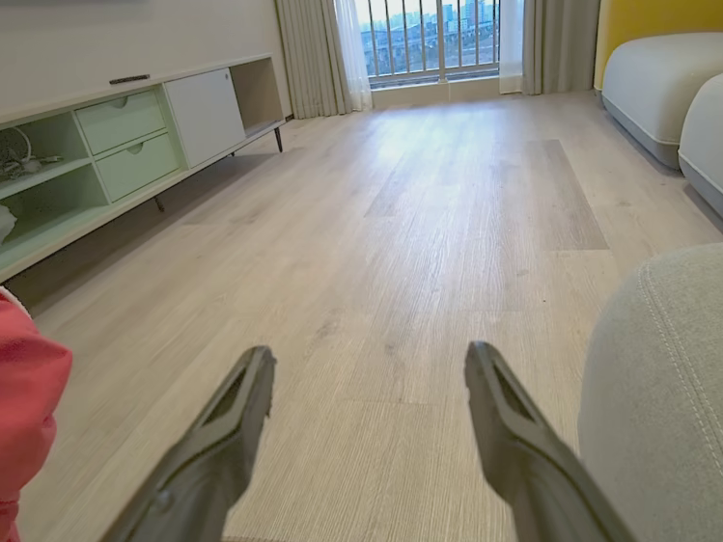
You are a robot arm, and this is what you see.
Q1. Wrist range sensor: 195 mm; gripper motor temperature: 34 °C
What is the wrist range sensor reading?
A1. 195 mm

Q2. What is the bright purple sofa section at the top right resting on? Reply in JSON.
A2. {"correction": "The sofa section at the top right is whitish, not bright purple", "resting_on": "light wood-look floor"}

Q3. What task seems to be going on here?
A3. The open gripper seems to be moving through a living room or waiting to start, as it isn't holding anything.

Q4. How far away from the viewer does point (523, 305) sit? No need to be exact. Write numbers in words.
A4. Three feet.

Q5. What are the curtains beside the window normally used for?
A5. They are normally used to block light and give privacy.

